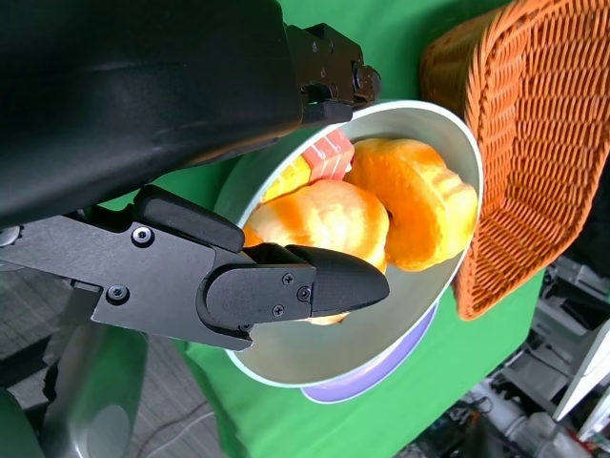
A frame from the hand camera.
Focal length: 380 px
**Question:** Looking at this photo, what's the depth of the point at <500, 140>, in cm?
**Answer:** 39.4 cm

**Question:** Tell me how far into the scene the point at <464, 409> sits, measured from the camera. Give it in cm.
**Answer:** 287.2 cm

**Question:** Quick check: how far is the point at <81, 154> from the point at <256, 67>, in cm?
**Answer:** 4.5 cm

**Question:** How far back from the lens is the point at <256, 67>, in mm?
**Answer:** 90 mm

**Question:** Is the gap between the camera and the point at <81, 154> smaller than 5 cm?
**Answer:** no

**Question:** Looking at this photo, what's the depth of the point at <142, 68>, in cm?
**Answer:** 7.0 cm

